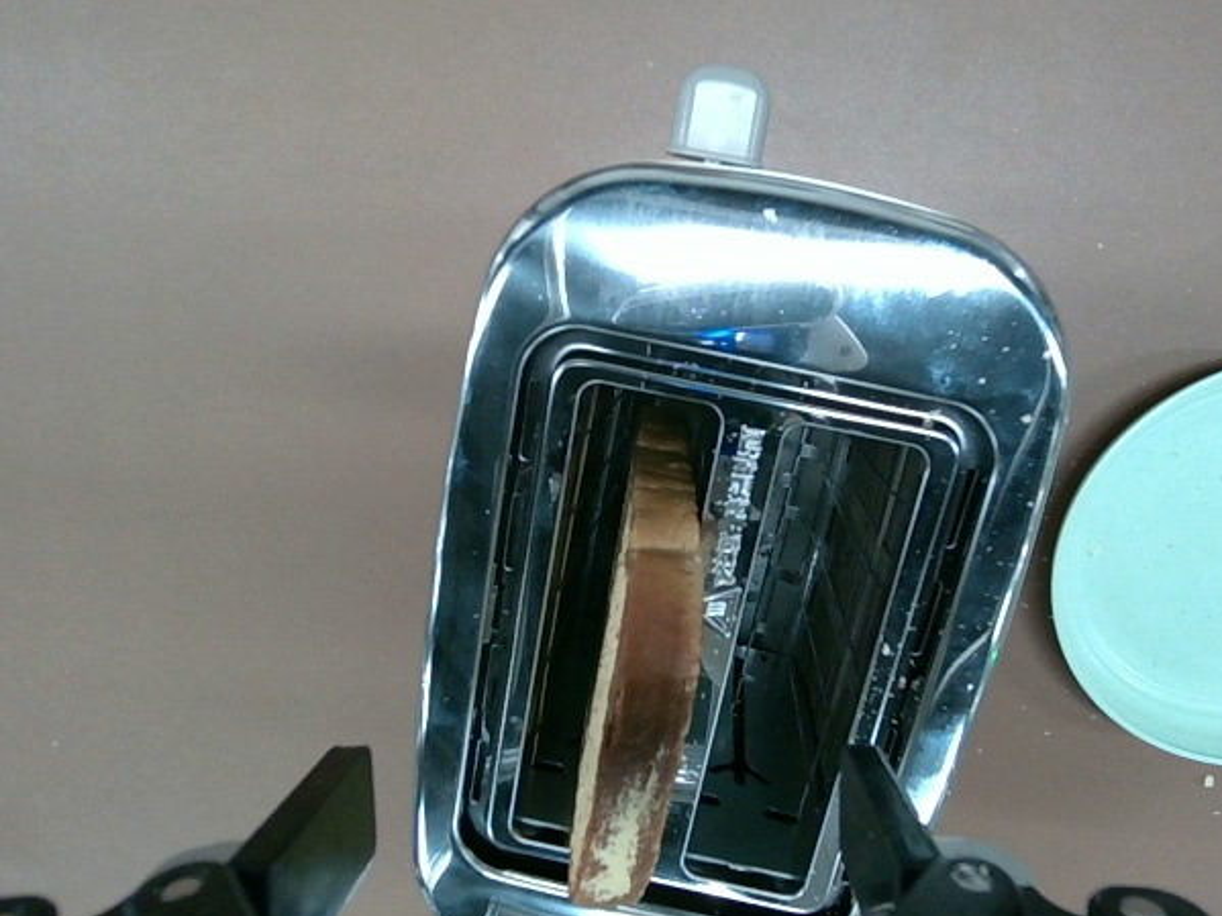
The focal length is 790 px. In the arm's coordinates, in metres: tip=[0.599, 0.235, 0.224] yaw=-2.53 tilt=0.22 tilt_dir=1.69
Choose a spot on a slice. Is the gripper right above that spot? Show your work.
Slice: at (641, 704)
Spot straight below the gripper: (612, 751)
Error right in the image ≈ 0.006 m
Error up in the image ≈ 0.010 m
Image right, in the arm's axes = (cos(yaw), sin(yaw)) = (cos(-2.53), sin(-2.53)) = (-0.819, -0.574)
Image up, in the arm's axes = (-sin(yaw), cos(yaw)) = (0.574, -0.819)
Move = error right × image right + error up × image up = 0.006 × (-0.819, -0.574) + 0.010 × (0.574, -0.819) = (0.001, -0.012) m
Goal = tip + move = (0.599, 0.235) + (0.001, -0.012) = (0.600, 0.223) m
Distance to move = √(0.001² + (-0.012)²) = 0.012 m
Lined up (within 0.02 m)? 0.012 < 0.02, so yes
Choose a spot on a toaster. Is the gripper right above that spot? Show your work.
Toaster: at (853, 358)
Spot straight below the gripper: (612, 751)
Error right in the image ≈ 0.053 m
Error up in the image ≈ 0.077 m
Image right, in the arm's axes = (cos(yaw), sin(yaw)) = (cos(-2.53), sin(-2.53)) = (-0.819, -0.574)
Image up, in the arm's axes = (-sin(yaw), cos(yaw)) = (0.574, -0.819)
Move = error right × image right + error up × image up = 0.053 × (-0.819, -0.574) + 0.077 × (0.574, -0.819) = (0.001, -0.093) m
Goal = tip + move = (0.599, 0.235) + (0.001, -0.093) = (0.600, 0.142) m
Distance to move = √(0.001² + (-0.093)²) = 0.093 m
Lined up (within 0.02 m)? 0.093 ≥ 0.02, so no
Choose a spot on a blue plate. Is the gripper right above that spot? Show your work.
Blue plate: at (1180, 547)
Spot straight below the gripper: (612, 751)
Error right in the image ≈ 0.235 m
Error up in the image ≈ -0.041 m, ignoring height (the point only appears above the landing spot because of the viewpoint)
Image right, in the arm's axes = (cos(yaw), sin(yaw)) = (cos(-2.53), sin(-2.53)) = (-0.819, -0.574)
Image up, in the arm's axes = (-sin(yaw), cos(yaw)) = (0.574, -0.819)
Move = error right × image right + error up × image up = 0.235 × (-0.819, -0.574) + (-0.041) × (0.574, -0.819) = (-0.216, -0.101) m
Goal = tip + move = (0.599, 0.235) + (-0.216, -0.101) = (0.383, 0.134) m
Distance to move = √((-0.216)² + (-0.101)²) = 0.238 m
Lined up (within 0.02 m)? 0.238 ≥ 0.02, so no
